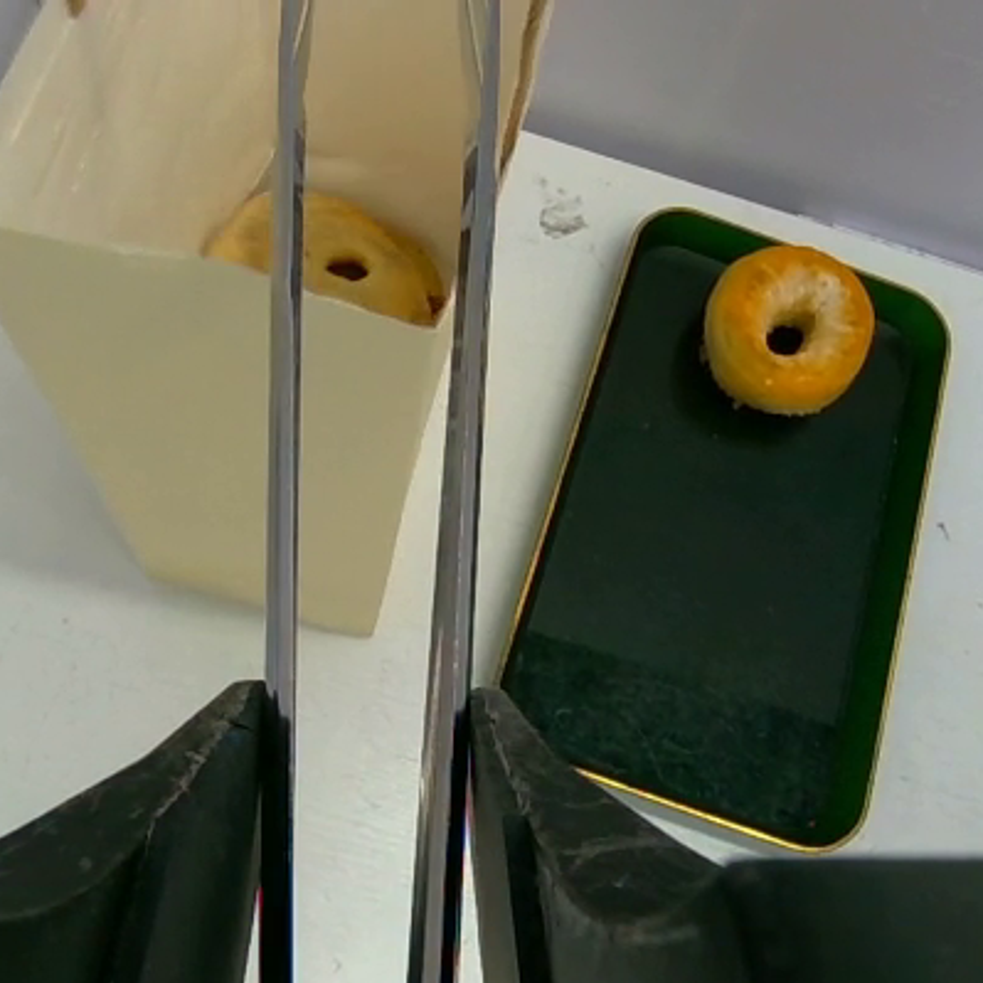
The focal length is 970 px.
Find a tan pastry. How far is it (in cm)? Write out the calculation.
Location: (792, 319)
Endpoints: (707, 303), (866, 356)
Span in the image = √((866 − 707)² + (356 − 303)²) = 168 px
Physical span ≈ 8.6 cm
Distance from the camera = focal length × physical span / span in the image = 970 × 8.6 / 168 = 49.7 cm
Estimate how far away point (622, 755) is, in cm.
45.3
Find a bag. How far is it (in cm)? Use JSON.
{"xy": [121, 141], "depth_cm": 29.3}
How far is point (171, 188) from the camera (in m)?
0.360
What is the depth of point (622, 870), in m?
0.078
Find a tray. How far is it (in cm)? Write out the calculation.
Location: (703, 634)
Endpoints: (562, 473), (905, 581)
Span in the image = √((905 − 562)² + (581 − 473)²) = 360 px
Physical span ≈ 17.9 cm
Distance from the camera = focal length × physical span / span in the image = 970 × 17.9 / 360 = 48.2 cm
